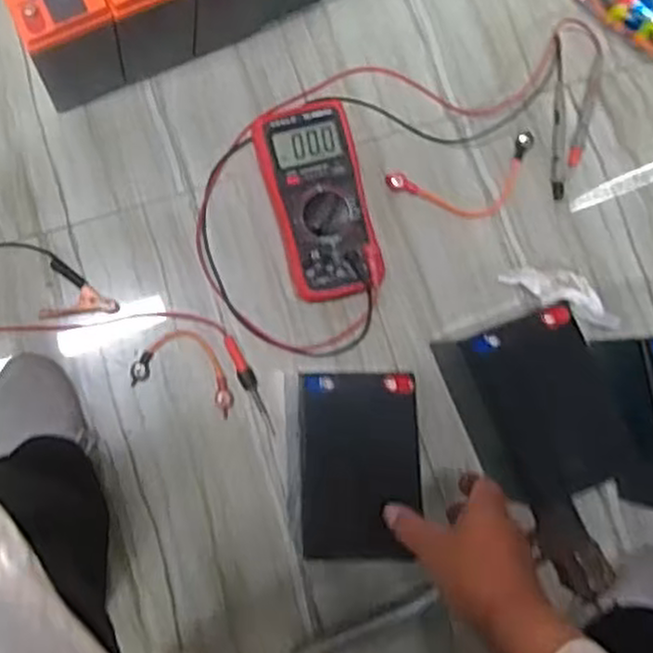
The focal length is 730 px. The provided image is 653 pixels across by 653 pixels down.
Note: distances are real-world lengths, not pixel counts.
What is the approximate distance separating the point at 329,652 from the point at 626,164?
0.584 meters

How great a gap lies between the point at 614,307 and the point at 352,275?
28.5 centimetres

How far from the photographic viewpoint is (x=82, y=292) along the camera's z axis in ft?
2.382

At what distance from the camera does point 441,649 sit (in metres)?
0.773

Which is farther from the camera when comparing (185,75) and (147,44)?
(185,75)

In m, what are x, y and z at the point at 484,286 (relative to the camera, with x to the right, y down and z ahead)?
(0.159, -0.048, 0.808)

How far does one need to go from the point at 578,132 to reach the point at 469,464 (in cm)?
37.5

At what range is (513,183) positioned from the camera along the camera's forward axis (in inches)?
32.33

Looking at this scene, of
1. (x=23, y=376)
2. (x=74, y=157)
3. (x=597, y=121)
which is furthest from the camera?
(x=597, y=121)

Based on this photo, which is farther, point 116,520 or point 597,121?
point 597,121

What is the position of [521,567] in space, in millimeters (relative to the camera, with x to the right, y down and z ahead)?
(121, 152, 537)

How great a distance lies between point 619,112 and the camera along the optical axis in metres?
0.852

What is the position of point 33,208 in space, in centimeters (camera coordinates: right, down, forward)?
(-31.2, -12.5, 73.4)

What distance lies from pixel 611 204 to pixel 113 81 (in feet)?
1.808

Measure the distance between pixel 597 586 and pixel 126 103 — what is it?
0.656 m

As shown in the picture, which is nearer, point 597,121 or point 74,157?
point 74,157

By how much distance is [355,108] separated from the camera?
79.8cm

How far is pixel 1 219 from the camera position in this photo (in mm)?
723

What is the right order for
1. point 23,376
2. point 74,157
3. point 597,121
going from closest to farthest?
point 23,376 → point 74,157 → point 597,121

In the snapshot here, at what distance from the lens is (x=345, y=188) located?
74.0 centimetres

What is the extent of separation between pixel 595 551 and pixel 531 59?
0.506 metres

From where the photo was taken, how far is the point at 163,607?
28.82 inches

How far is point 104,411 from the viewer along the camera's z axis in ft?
2.402
